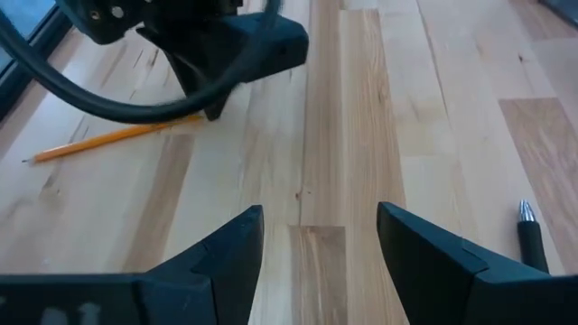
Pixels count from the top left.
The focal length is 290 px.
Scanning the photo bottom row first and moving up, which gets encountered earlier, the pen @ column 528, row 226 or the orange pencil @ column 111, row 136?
the pen
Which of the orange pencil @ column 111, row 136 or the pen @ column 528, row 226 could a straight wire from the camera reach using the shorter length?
the pen
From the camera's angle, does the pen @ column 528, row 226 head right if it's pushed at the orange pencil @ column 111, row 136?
no
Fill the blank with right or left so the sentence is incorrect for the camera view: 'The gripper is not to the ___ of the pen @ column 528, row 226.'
left
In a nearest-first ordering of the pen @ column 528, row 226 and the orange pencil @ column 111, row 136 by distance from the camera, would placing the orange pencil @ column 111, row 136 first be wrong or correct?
wrong
